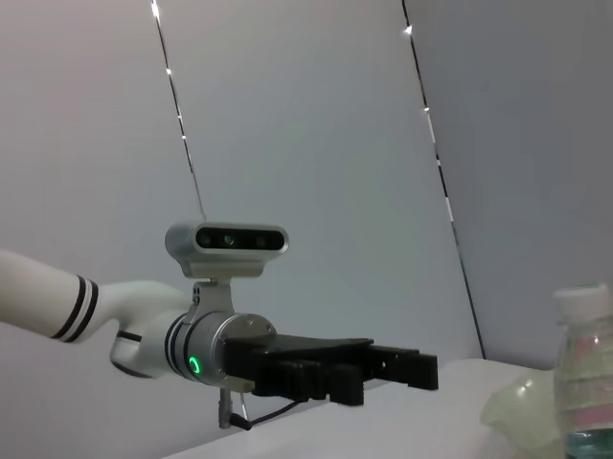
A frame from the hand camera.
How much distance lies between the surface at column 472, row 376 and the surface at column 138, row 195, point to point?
around 56.0 cm
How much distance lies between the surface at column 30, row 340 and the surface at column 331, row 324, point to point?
around 43.2 cm
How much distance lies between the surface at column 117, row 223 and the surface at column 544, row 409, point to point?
around 60.3 cm
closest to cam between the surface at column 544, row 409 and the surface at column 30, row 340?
the surface at column 544, row 409
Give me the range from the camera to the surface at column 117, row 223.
around 83.9 cm
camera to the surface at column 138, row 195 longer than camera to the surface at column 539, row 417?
yes
